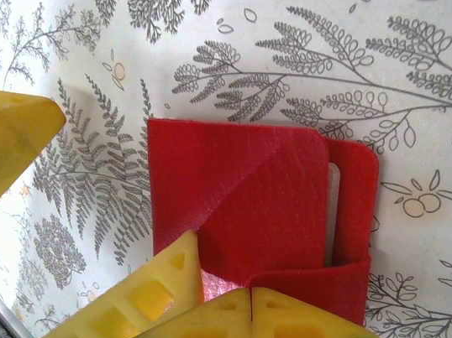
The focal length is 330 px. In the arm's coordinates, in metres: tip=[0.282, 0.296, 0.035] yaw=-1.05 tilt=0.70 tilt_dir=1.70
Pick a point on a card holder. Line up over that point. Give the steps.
Card holder: at (262, 205)
Spot straight below the gripper: (291, 274)
Offset right in the picture ≈ -0.001 m
Offset up in the picture ≈ 0.027 m
Picture right, in the arm's axes = (cos(yaw), sin(yaw)) = (cos(-1.05), sin(-1.05)) = (0.498, -0.867)
Picture up, in the arm's axes = (-sin(yaw), cos(yaw)) = (0.867, 0.498)
Move = offset right × picture right + offset up × picture up = -0.001 × (0.498, -0.867) + 0.027 × (0.867, 0.498) = (0.023, 0.014) m
New position = tip + move = (0.282, 0.296) + (0.023, 0.014) = (0.305, 0.310) m
Distance to move = √(0.023² + 0.014²) = 0.027 m
Lined up before moving (within 0.02 m)? 0.027 ≥ 0.02, so no
